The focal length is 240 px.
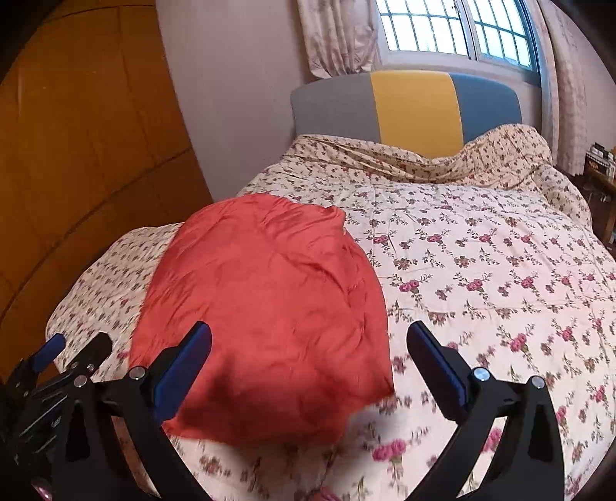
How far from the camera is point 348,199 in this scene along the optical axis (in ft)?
2.119

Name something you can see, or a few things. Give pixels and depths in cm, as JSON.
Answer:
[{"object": "folded orange garment", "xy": [270, 308], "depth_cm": 18.7}, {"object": "headboard", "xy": [411, 111], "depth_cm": 78.8}]

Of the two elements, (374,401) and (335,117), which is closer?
(374,401)

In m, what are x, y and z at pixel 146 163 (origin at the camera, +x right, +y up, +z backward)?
(-1.008, 0.594, -1.144)

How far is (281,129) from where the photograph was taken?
1.294 metres

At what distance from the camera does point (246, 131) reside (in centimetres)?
135.2

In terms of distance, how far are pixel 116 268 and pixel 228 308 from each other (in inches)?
25.39

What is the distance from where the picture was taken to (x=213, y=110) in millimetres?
1295

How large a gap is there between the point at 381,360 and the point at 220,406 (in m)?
0.120

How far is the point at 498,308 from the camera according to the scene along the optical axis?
230mm

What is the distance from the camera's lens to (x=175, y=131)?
1.327m

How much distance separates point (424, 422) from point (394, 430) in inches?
1.15

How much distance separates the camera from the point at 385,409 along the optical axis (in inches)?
7.26

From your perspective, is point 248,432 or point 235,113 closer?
point 248,432

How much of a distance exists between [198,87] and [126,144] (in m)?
0.630

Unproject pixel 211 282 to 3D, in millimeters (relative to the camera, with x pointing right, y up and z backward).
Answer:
(-85, -21, -196)

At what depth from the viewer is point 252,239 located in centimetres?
22.9

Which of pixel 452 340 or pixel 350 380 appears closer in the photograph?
pixel 350 380
